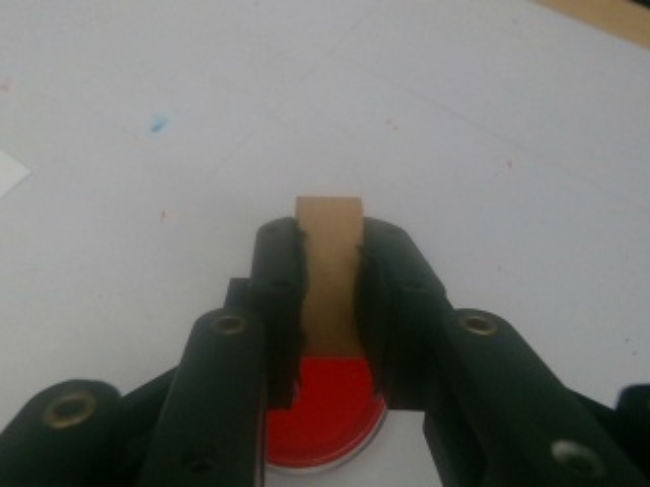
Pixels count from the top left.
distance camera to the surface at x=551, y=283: 0.23 meters
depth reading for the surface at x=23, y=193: 0.21 meters
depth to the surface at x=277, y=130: 0.26 meters
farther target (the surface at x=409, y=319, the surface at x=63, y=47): The surface at x=63, y=47
